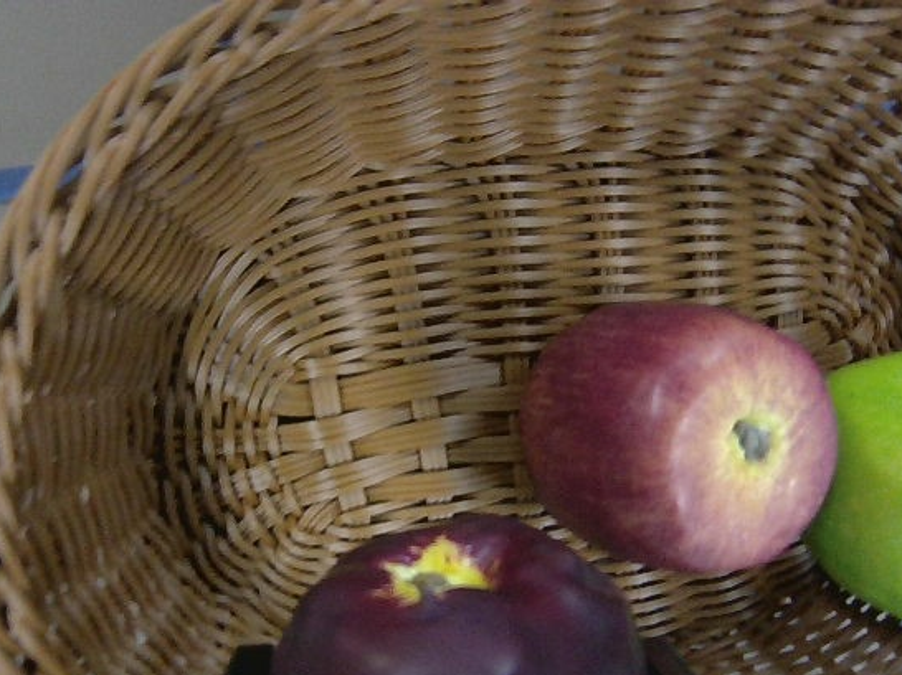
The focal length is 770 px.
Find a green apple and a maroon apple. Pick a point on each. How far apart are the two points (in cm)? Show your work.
Green apple: at (876, 486), depth ≈ 21.4 cm
Maroon apple: at (455, 662), depth ≈ 12.6 cm
Offset across the image ≈ 12.6 cm
Depth offset = 21.4 - 12.6 = 8.8 cm
Straight-line distance = √(offset across the image² + depth offset²) = √(12.6² + 8.8²) = 15.4 cm
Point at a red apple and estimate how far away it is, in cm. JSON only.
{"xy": [678, 433], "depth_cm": 18.3}
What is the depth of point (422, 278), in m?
0.23
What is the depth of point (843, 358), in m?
0.26
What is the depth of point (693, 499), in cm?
18.4
